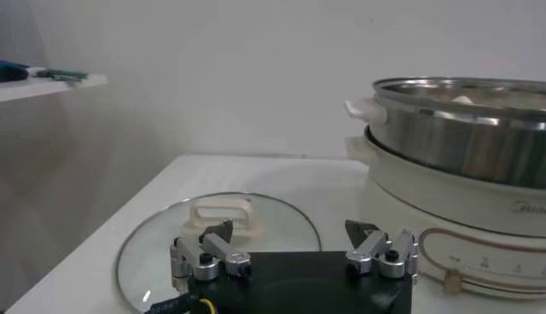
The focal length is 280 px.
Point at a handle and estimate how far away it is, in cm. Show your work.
Pixel: (364, 110)
Edges: (347, 111), (386, 111)
Span in the image = 386 - 347 = 39 px
Actual span ≈ 4.7 cm
Distance from the camera = focal length · actual span / span in the image = 280 · 4.7 / 39 = 33.7 cm
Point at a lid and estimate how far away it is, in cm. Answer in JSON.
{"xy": [274, 228], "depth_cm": 44.6}
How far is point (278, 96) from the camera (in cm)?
68.7
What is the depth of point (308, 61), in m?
0.65
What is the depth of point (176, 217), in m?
0.47
